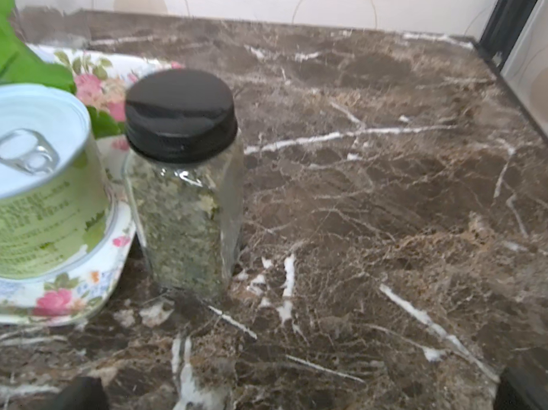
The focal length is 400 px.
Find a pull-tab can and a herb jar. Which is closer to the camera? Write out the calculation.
Pull-tab can: at (1, 162), depth ≈ 17.5 cm
Herb jar: at (187, 152), depth ≈ 14.5 cm
Depths: 14.5 < 17.5
Answer: herb jar
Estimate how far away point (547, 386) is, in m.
0.201
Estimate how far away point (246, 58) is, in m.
0.375
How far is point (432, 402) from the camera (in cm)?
19.0
